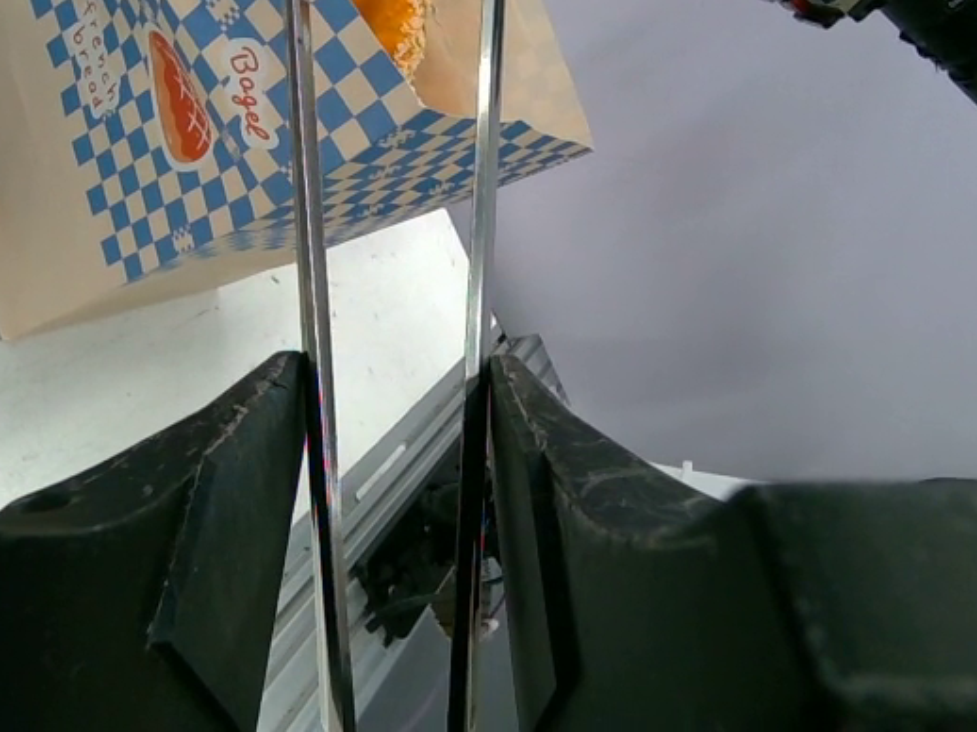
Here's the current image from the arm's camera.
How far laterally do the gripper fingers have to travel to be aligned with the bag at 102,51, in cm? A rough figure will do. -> 13 cm to the left.
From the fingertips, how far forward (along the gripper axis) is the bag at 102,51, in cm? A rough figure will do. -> Approx. 19 cm.
